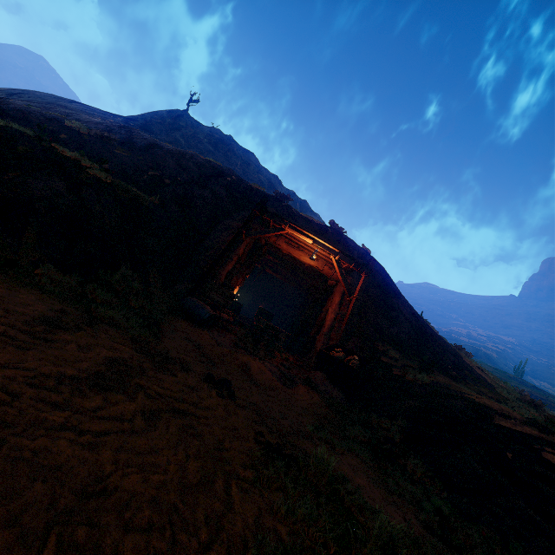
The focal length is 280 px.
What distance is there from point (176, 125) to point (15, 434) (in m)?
43.3

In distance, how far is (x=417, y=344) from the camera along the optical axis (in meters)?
12.4

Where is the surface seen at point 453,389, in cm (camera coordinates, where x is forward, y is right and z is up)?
(805, 512, -326)

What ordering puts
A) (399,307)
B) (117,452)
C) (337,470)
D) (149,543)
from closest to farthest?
1. (149,543)
2. (117,452)
3. (337,470)
4. (399,307)

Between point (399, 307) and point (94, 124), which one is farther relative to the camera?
point (94, 124)

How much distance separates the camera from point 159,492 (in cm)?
189

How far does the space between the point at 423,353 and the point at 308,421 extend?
876cm

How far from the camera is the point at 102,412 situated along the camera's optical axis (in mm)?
2363

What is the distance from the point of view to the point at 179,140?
35344mm

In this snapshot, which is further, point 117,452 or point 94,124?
point 94,124

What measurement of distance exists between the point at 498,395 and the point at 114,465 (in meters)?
13.6

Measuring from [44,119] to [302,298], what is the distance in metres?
18.6

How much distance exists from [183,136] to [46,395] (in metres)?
40.7

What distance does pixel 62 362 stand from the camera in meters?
2.78

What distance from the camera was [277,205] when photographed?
16.1 meters

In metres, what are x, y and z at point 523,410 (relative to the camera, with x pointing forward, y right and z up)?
(9.94, 8.80, -4.77)

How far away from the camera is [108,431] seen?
7.23 feet

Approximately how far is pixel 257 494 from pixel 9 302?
3.62m

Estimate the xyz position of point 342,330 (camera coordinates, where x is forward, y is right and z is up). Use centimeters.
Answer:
(1001, 236, -192)

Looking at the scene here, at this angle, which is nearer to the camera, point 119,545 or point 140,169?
point 119,545

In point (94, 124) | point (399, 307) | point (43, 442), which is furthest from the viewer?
point (94, 124)

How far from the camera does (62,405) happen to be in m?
2.21

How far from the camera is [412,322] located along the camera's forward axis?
43.8ft
